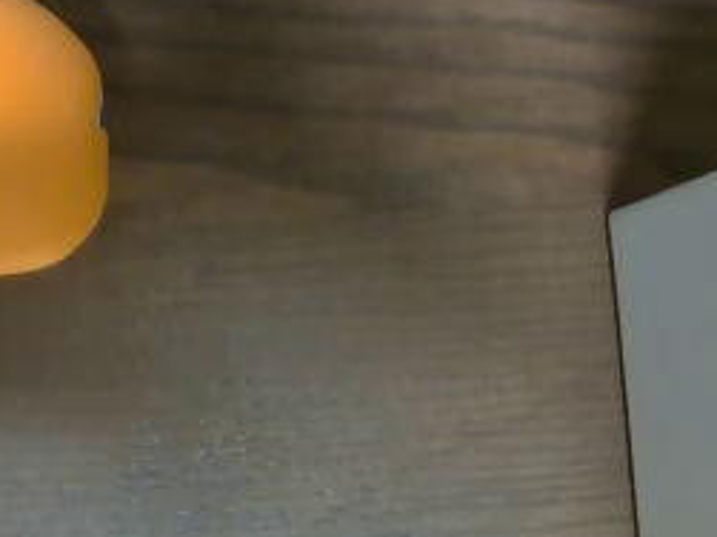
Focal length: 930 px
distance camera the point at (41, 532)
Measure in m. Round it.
It's about 0.21 metres away.
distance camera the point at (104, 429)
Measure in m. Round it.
It's about 0.21 metres away.
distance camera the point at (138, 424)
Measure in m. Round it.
It's about 0.21 metres away.
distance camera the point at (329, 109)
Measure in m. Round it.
It's about 0.23 metres away.
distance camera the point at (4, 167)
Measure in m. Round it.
It's about 0.16 metres away.
